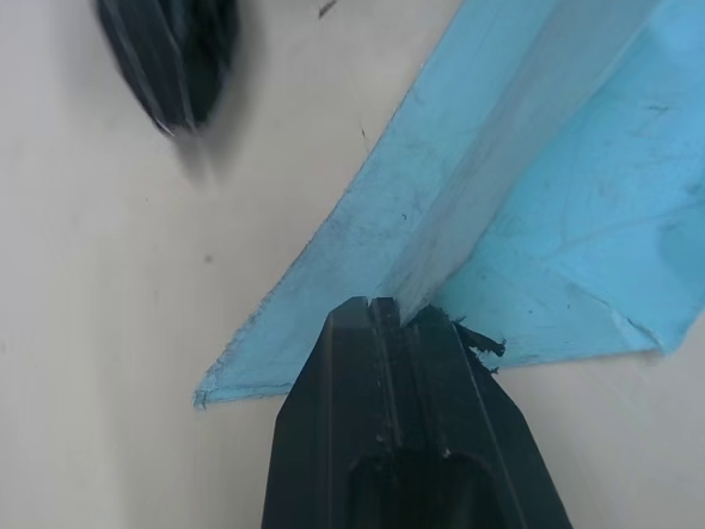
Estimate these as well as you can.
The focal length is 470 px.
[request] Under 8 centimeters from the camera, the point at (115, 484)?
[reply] no
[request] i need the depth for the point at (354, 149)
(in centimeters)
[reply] 11.8 centimeters
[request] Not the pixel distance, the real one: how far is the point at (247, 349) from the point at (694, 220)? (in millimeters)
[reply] 95 millimeters
